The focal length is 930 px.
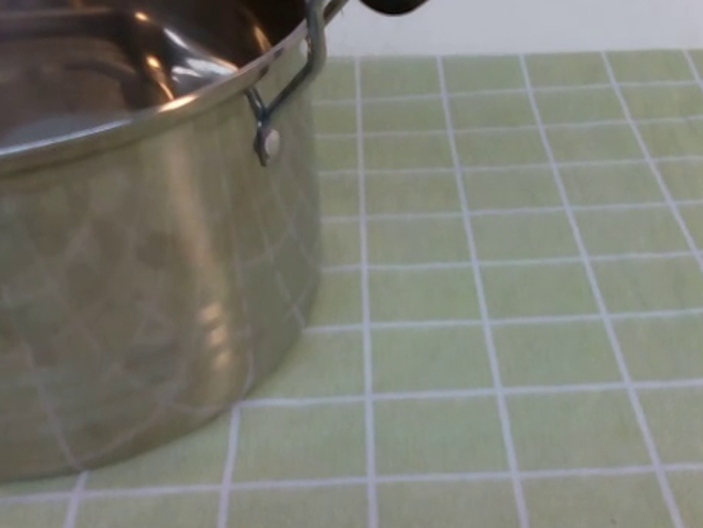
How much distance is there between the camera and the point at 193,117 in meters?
0.26

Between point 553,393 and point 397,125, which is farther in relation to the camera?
point 397,125

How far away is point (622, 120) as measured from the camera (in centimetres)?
49.1

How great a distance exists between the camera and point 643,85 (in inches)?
20.48

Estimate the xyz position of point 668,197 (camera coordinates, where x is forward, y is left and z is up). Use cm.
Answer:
(43.7, -14.9, 3.1)

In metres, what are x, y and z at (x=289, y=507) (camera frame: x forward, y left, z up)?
(0.304, 0.020, -0.080)

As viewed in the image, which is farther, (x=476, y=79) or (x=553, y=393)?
(x=476, y=79)

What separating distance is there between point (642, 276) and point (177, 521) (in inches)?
8.52

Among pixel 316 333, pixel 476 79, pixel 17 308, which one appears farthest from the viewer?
pixel 476 79

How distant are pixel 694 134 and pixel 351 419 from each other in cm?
26.0

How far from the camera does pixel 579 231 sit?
0.42 m

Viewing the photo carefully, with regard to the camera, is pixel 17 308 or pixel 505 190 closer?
pixel 17 308

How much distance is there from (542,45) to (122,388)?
0.36 meters

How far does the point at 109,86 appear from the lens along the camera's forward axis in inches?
16.20

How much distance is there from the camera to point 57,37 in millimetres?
404

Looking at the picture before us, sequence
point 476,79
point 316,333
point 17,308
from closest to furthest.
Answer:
point 17,308 → point 316,333 → point 476,79

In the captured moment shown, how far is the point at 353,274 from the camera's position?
1.302ft

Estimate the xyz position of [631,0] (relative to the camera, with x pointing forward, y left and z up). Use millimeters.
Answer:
(541, -161, 151)

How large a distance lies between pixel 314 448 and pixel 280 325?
1.88 inches

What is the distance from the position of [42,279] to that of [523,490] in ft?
0.54

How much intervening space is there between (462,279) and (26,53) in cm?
20.3

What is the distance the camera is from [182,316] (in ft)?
0.97

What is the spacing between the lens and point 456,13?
0.55m
